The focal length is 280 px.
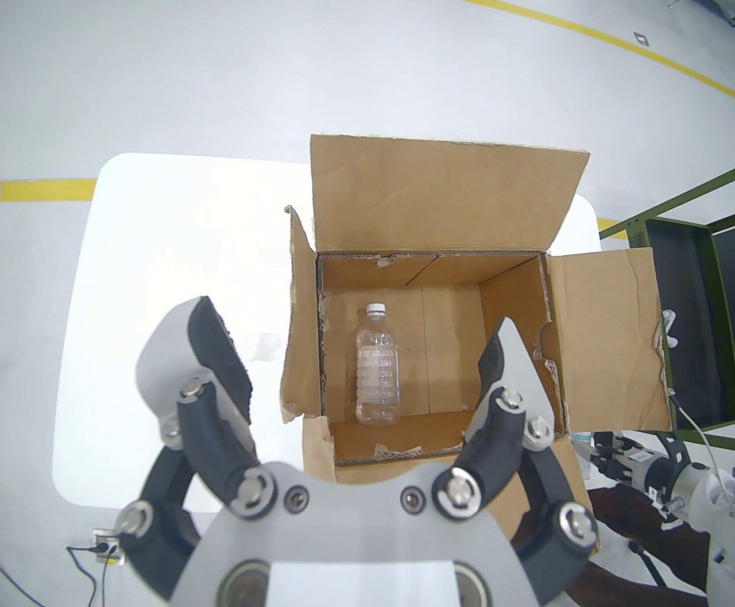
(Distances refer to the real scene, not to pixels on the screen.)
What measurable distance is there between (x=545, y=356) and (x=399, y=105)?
1.368 metres

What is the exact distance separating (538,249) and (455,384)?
0.252 meters

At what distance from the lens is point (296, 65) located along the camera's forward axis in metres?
1.233

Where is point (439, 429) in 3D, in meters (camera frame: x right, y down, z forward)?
(0.113, 0.171, 0.378)

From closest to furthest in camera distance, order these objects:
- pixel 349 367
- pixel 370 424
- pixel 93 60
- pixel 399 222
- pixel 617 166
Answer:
pixel 399 222 < pixel 370 424 < pixel 349 367 < pixel 93 60 < pixel 617 166

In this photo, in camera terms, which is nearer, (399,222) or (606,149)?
(399,222)

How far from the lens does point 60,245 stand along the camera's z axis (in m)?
0.979

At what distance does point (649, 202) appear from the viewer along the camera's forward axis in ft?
4.584

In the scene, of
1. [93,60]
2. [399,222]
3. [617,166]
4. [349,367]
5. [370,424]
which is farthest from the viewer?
[617,166]

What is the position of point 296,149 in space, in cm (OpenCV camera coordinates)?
(-27.1, -67.3, 116.5)

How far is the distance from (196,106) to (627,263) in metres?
1.557

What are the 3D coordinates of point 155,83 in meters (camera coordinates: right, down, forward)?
(-0.909, -0.996, 1.132)

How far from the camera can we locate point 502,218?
1.046ft

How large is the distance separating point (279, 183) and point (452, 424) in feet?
1.630

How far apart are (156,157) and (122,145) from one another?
953mm

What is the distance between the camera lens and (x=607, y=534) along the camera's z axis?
1057 millimetres

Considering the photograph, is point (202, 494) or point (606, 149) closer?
point (202, 494)

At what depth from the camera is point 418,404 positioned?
46.1cm

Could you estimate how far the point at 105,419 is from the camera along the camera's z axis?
0.399 metres

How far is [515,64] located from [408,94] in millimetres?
713

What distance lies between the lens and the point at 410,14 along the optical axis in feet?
4.510

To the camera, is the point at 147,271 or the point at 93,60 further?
the point at 93,60

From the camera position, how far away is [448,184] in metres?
0.286
